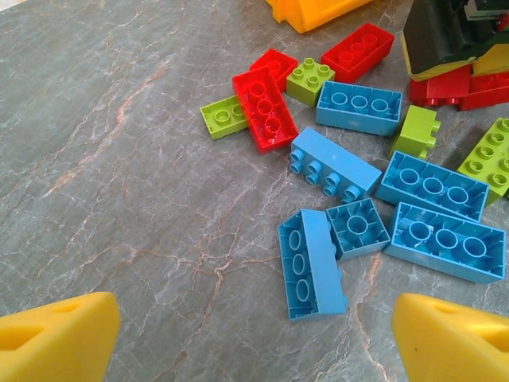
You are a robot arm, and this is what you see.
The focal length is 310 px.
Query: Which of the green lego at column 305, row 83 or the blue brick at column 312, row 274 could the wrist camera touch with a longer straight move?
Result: the green lego
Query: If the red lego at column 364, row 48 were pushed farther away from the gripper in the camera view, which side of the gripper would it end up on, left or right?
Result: right
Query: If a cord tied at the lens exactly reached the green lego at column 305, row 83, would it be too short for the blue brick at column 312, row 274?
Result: no
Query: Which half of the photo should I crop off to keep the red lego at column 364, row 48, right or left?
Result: left
